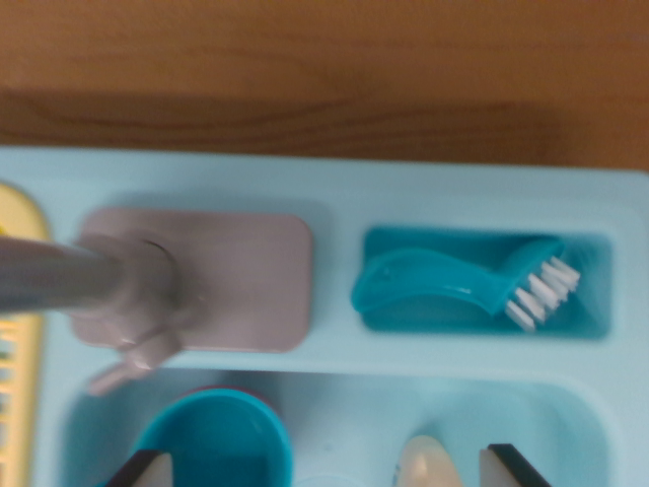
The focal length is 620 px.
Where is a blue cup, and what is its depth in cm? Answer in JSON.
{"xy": [224, 438], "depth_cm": 26.8}
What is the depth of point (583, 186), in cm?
23.5
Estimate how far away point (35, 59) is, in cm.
34.0
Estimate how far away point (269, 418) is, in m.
0.23
